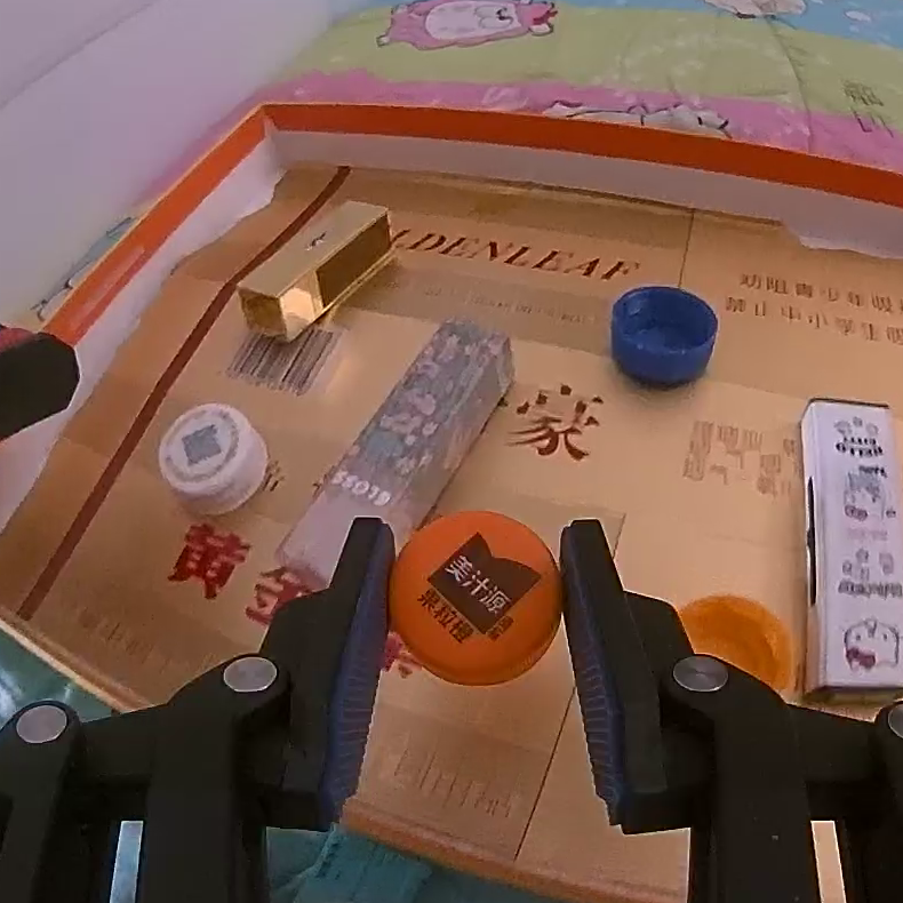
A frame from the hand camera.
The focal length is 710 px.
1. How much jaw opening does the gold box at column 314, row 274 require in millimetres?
27
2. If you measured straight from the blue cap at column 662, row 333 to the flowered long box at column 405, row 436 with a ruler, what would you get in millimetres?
81
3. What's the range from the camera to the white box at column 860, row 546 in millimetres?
143
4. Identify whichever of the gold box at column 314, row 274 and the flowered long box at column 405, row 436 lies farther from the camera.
gold box
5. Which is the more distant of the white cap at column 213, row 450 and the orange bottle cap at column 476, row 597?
white cap
